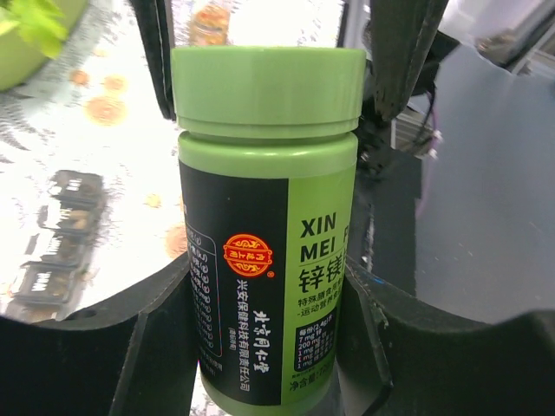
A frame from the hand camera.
the bottle at (264, 243) distance from lens: 0.080 m
the spot at pixel (480, 99) distance from lens: 0.538 m
the spot at pixel (374, 163) distance from lens: 0.411 m
the spot at pixel (249, 113) distance from lens: 0.069 m
the spot at pixel (146, 340) distance from lens: 0.076 m
the spot at pixel (423, 58) distance from lens: 0.108 m
the spot at pixel (172, 190) depth beyond the spot at pixel (349, 266): 0.226 m
